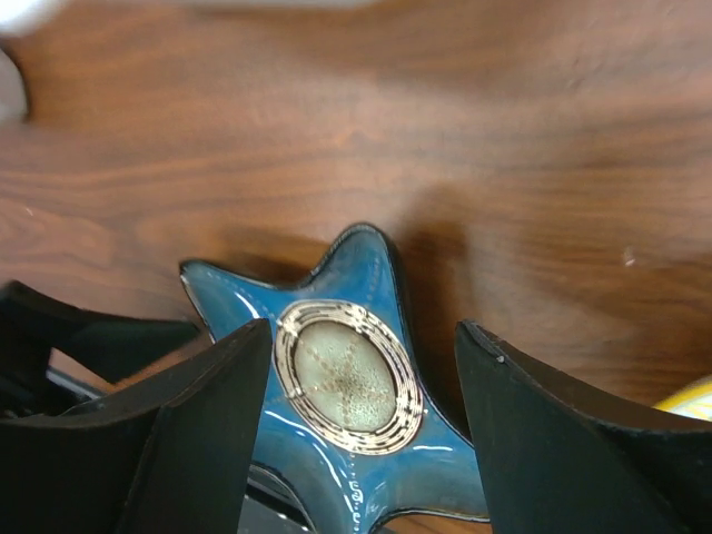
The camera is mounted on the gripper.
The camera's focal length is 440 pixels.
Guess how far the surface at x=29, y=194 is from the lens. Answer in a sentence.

The estimated depth of the surface at x=29, y=194 from the camera is 16.4 inches.

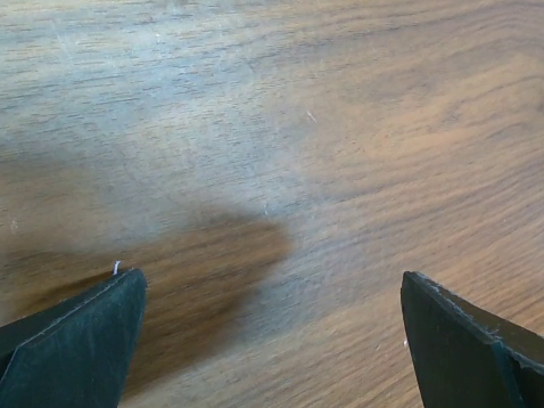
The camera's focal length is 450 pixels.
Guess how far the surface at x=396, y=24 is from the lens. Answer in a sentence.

The estimated depth of the surface at x=396, y=24 from the camera is 7.5 inches.

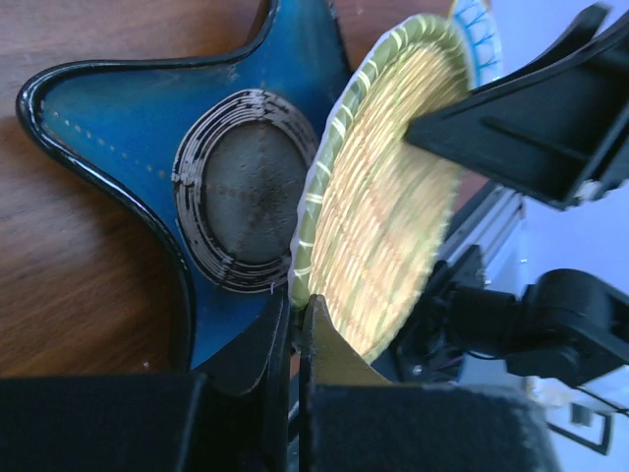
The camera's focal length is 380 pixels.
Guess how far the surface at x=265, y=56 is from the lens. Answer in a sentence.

The estimated depth of the surface at x=265, y=56 from the camera is 7.5 inches.

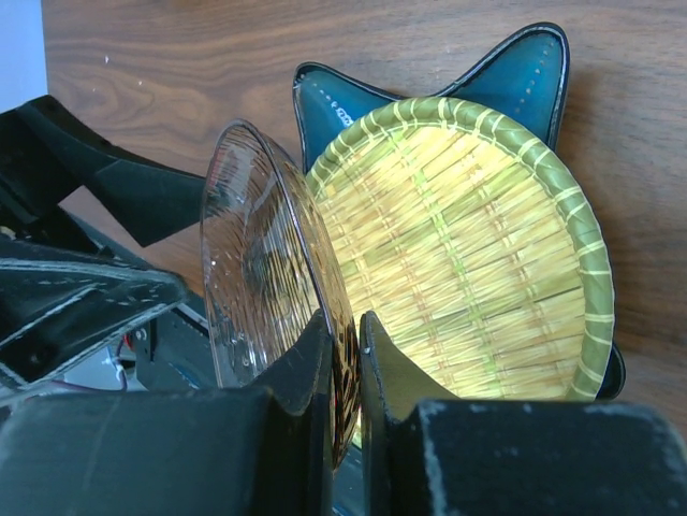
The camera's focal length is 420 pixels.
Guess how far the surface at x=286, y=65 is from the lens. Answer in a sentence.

The estimated depth of the surface at x=286, y=65 from the camera is 11.7 inches.

